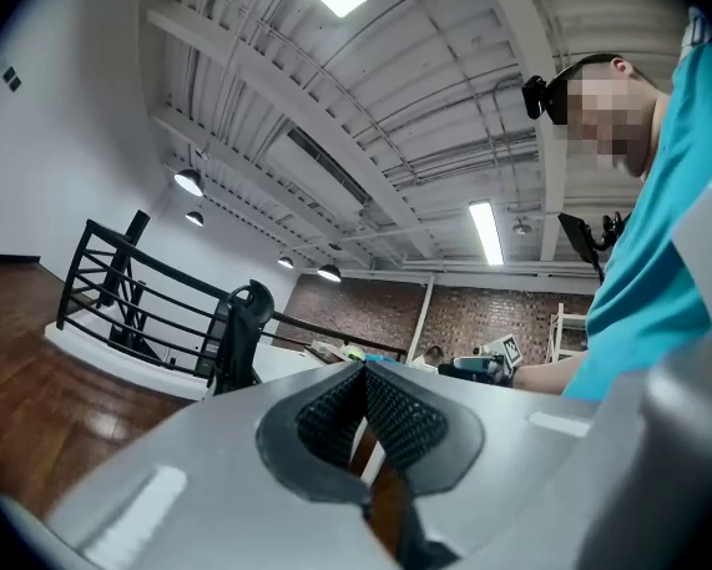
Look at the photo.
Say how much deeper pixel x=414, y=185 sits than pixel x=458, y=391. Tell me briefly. Close to 2.21 meters.
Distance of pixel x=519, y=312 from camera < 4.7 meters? yes
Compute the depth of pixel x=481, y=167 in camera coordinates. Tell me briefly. I'd estimate 1.72 meters.
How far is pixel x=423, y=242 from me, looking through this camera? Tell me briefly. About 3.07 meters.
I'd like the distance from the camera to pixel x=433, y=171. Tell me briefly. 2.01 meters or so.
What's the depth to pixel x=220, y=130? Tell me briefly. It's about 2.03 meters away.
